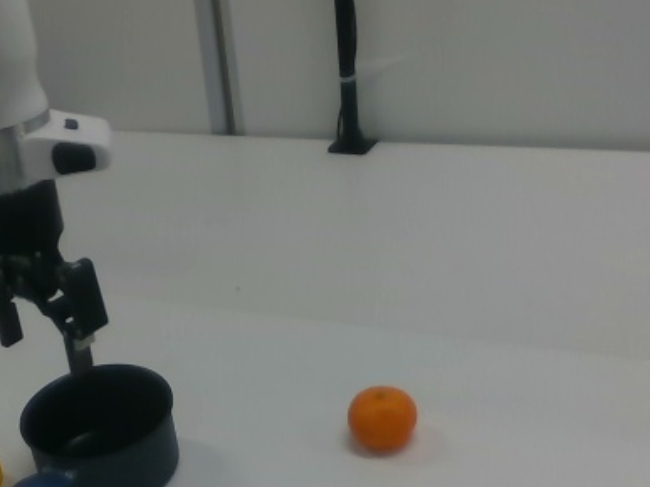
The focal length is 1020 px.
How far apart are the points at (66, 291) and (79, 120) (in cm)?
13.3
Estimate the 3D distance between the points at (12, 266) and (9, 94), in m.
0.152
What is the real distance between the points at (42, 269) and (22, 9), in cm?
19.6
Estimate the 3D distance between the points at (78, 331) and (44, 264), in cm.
5.9
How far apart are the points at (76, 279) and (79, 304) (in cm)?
2.0
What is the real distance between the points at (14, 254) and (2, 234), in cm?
1.9
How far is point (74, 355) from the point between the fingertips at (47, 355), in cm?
5.3
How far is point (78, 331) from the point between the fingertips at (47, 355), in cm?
8.5
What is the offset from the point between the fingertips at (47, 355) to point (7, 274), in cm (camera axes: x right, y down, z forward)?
-2.6, -6.6, -4.7
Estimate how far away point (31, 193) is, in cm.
78.4
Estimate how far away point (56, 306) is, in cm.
82.5
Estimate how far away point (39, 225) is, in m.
0.794
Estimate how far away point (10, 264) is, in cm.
83.6
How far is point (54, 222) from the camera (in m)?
0.806
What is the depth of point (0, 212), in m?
0.779
